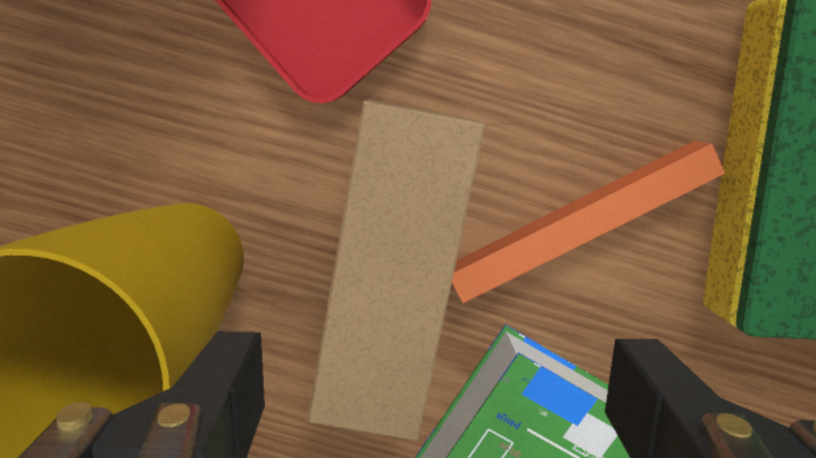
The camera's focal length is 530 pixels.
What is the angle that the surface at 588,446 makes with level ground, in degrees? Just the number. 0
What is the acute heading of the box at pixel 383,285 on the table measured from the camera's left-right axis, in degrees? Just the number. 79
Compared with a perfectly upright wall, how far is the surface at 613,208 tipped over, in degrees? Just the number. 90
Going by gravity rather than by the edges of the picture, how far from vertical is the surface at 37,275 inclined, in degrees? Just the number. 6
